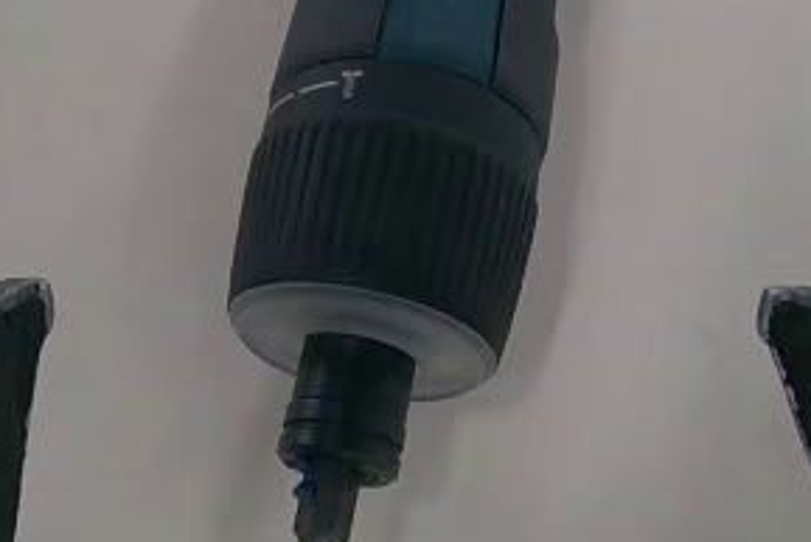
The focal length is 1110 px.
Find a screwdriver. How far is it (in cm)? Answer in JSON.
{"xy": [388, 197], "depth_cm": 13.3}
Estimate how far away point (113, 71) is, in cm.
17.1
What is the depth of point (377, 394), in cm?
13.2
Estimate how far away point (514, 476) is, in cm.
14.7
